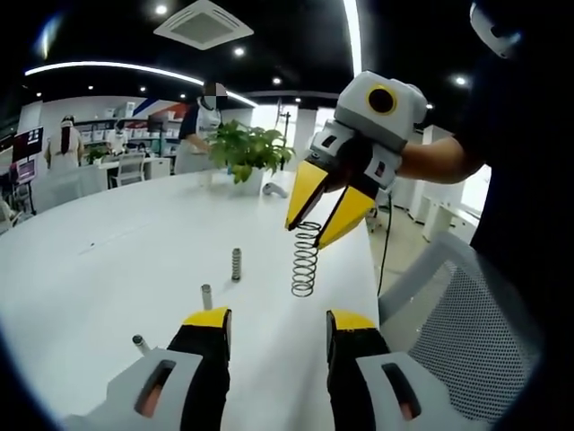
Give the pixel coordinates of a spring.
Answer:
(306,260)

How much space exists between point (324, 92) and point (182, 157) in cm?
435.9

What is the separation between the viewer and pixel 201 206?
599mm

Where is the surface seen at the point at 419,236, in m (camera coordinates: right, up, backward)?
(2.840, -0.311, -3.290)

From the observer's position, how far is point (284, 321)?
22.9 cm

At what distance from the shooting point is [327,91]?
12.846 ft

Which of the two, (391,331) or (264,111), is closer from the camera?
(391,331)

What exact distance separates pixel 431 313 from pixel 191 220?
584 mm

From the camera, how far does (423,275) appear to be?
0.783 ft

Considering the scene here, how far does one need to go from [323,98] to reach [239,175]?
16.821ft

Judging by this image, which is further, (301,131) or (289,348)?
(301,131)

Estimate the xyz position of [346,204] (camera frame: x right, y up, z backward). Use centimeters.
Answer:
(3.9, 1.1, -11.7)

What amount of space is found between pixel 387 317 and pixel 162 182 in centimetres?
113.5

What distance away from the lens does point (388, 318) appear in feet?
0.884

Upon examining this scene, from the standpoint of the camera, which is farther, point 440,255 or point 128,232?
point 128,232

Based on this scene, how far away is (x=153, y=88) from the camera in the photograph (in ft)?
10.377

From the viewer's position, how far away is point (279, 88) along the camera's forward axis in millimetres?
4195

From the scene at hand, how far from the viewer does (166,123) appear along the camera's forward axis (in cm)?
288.6
